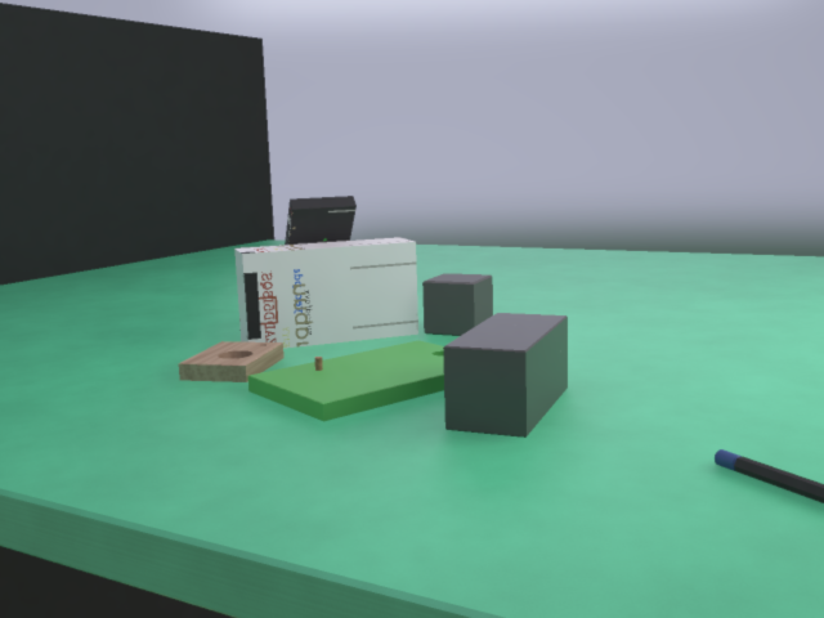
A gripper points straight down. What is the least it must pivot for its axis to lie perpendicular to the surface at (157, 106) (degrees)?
90
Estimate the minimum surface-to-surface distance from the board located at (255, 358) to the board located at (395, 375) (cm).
2.1
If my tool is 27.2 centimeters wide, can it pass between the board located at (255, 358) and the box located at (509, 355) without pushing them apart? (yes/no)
No.
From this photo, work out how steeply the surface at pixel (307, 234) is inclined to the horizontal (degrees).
50
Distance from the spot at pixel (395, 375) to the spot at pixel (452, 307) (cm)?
16.5
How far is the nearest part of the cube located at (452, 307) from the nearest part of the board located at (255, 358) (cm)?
12.6
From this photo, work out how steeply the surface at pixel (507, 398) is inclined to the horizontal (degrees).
90
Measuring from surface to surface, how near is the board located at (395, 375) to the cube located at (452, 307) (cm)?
6.5
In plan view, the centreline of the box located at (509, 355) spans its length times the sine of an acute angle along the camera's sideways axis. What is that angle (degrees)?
23
